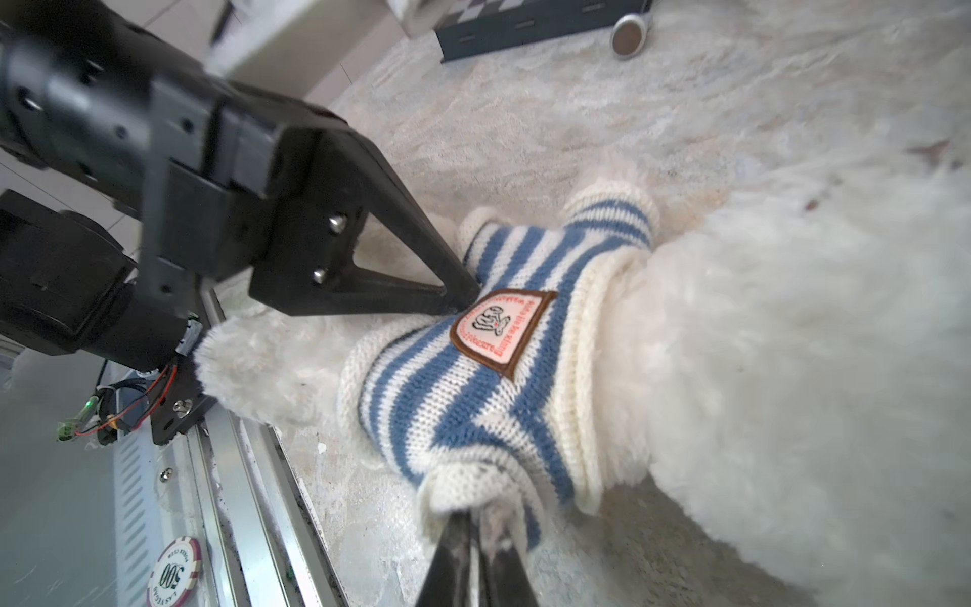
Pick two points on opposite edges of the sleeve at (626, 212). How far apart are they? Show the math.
True size ≈ 4.3 cm
Edges: (571, 197), (658, 221)
Size in pixels = sqrt((658 - 571)^2 + (221 - 197)^2) = 90 px
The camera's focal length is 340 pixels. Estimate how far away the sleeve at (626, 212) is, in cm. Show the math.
Distance from the camera = focal length * true size / size in pixels = 340 * 4.3 / 90 = 16.2 cm
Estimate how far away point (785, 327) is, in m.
0.07
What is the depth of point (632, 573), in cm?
14.7
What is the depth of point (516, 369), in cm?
10.8
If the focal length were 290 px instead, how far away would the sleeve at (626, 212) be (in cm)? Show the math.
Distance from the camera = focal length * true size / size in pixels = 290 * 4.3 / 90 = 13.9 cm
